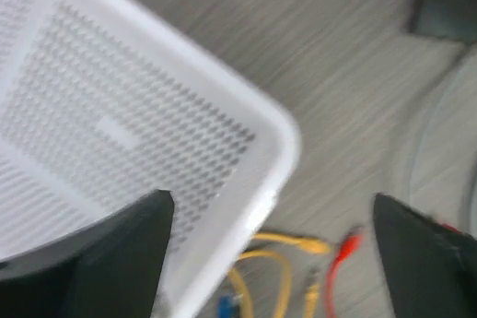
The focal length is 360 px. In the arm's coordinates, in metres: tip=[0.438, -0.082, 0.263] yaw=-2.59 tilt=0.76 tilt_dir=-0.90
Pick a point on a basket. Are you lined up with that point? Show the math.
Basket: pixel (96, 116)
Spot straight below the gripper: (294, 156)
Error right in the image ≈ -0.227 m
Error up in the image ≈ 0.030 m
Image right, in the arm's axes = (cos(yaw), sin(yaw)) = (cos(-2.59), sin(-2.59)) = (-0.852, -0.524)
Image up, in the arm's axes = (-sin(yaw), cos(yaw)) = (0.524, -0.852)
Move = error right × image right + error up × image up = -0.227 × (-0.852, -0.524) + 0.030 × (0.524, -0.852) = (0.209, 0.093) m
New position = tip + move = (0.438, -0.082) + (0.209, 0.093) = (0.647, 0.011) m
Distance to move = √(0.209² + 0.093²) = 0.229 m
Lined up (within 0.02 m)? 0.229 ≥ 0.02, so no
